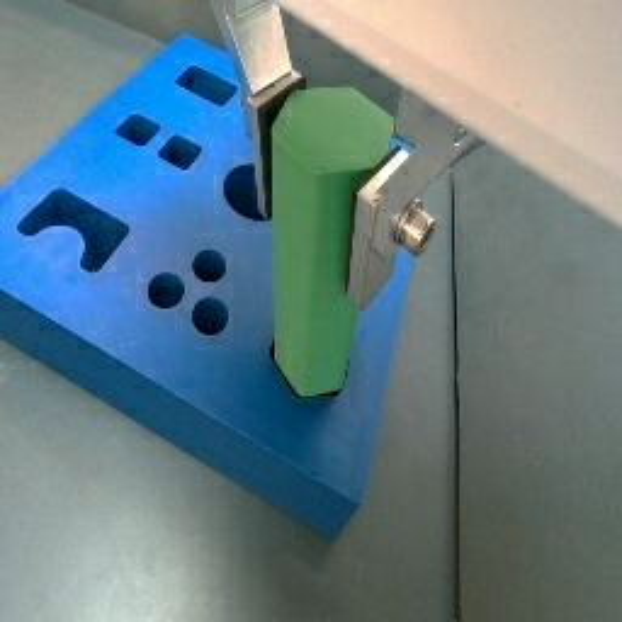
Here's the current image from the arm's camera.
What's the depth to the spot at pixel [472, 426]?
about 9.6 inches

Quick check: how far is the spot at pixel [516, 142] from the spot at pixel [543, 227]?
about 10.1 inches

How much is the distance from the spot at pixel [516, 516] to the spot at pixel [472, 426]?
about 2.0 inches

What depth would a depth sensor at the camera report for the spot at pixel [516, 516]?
about 7.9 inches

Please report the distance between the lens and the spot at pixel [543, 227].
about 11.0 inches

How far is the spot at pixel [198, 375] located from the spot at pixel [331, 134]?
about 4.2 inches

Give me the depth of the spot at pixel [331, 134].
about 4.7 inches

